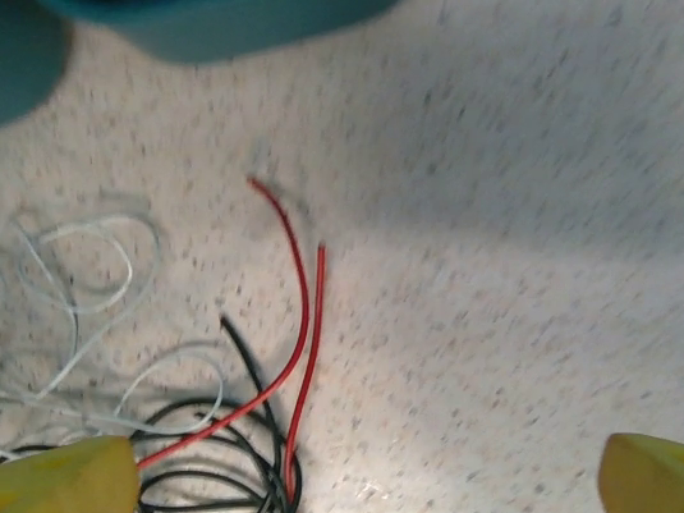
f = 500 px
[INFO] point (42, 131) z distance from camera: 0.241 m.
[INFO] point (363, 458) z distance from camera: 0.214 m.
[INFO] camera range to point (593, 417): 0.204 m.
[INFO] range to point (486, 74): 0.219 m.
[INFO] point (439, 457) distance to camera: 0.210 m.
